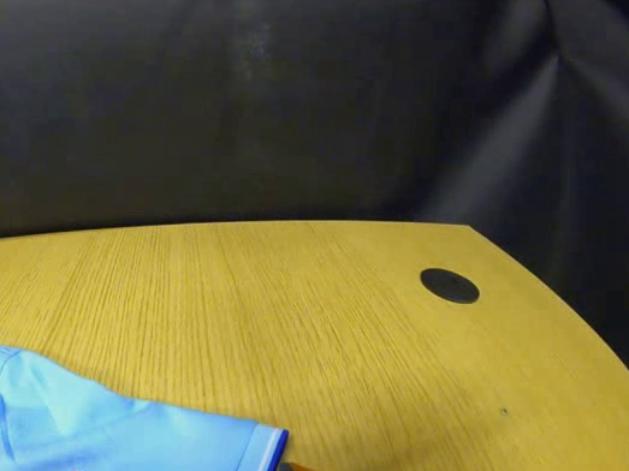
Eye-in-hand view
Operator: In this picture, how far from the camera is the table at (x=375, y=349)?
Robot: 22.9 cm
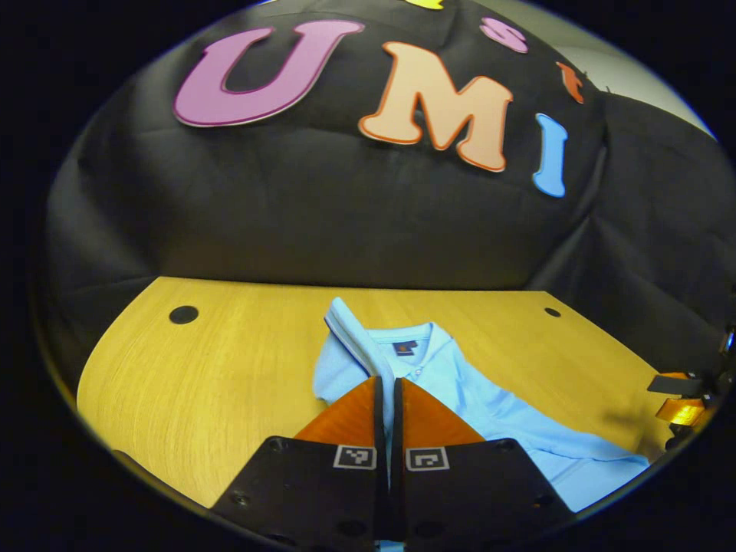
Operator: In this picture, how far from the camera is the tabletop at (x=183, y=314)?
Robot: 30.4 cm
